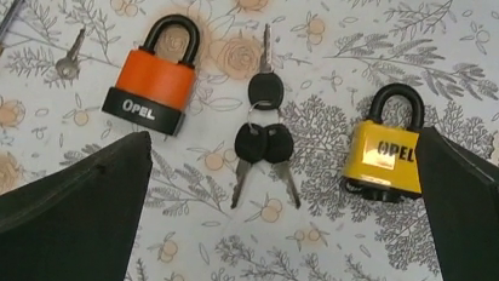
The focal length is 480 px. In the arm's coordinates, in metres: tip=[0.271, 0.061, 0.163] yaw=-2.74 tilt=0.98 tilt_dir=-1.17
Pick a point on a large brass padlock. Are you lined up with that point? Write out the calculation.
Large brass padlock: at (380, 171)
Going straight down, the gripper lands at: (289, 135)
Error right in the picture ≈ 0.051 m
Error up in the picture ≈ -0.020 m
Picture right, in the arm's axes = (cos(yaw), sin(yaw)) = (cos(-2.74), sin(-2.74)) = (-0.920, -0.391)
Picture up, in the arm's axes = (-sin(yaw), cos(yaw)) = (0.391, -0.920)
Move = error right · picture right + error up · picture up = 0.051 · (-0.920, -0.391) + (-0.020) · (0.391, -0.920) = (-0.055, -0.002) m
New position = tip + move = (0.271, 0.061) + (-0.055, -0.002) = (0.216, 0.059) m
Length of the move = √((-0.055)² + (-0.002)²) = 0.055 m
Lined up (within 0.02 m)? 0.055 ≥ 0.02, so no
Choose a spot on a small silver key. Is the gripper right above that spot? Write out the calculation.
Small silver key: at (68, 68)
Going straight down, the gripper lands at: (289, 135)
Error right in the picture ≈ -0.142 m
Error up in the picture ≈ 0.043 m
Picture right, in the arm's axes = (cos(yaw), sin(yaw)) = (cos(-2.74), sin(-2.74)) = (-0.920, -0.391)
Picture up, in the arm's axes = (-sin(yaw), cos(yaw)) = (0.391, -0.920)
Move = error right · picture right + error up · picture up = -0.142 · (-0.920, -0.391) + 0.043 · (0.391, -0.920) = (0.147, 0.016) m
New position = tip + move = (0.271, 0.061) + (0.147, 0.016) = (0.418, 0.077) m
Length of the move = √(0.147² + 0.016²) = 0.148 m
Lined up (within 0.02 m)? 0.148 ≥ 0.02, so no
